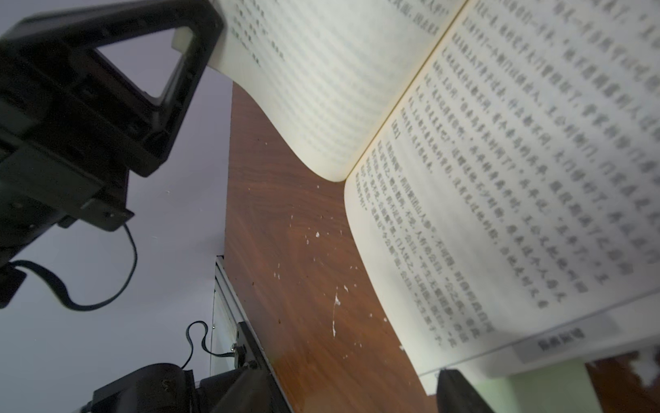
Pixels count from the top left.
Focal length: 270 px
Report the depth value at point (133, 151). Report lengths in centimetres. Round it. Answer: Looks like 15cm.
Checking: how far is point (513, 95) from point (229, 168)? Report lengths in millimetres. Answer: Around 455mm, point to point.
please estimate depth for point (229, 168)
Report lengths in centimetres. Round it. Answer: Roughly 48cm from the viewpoint.
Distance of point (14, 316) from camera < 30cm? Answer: No
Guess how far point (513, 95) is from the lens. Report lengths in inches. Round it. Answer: Its depth is about 4in.
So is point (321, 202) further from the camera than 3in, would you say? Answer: Yes
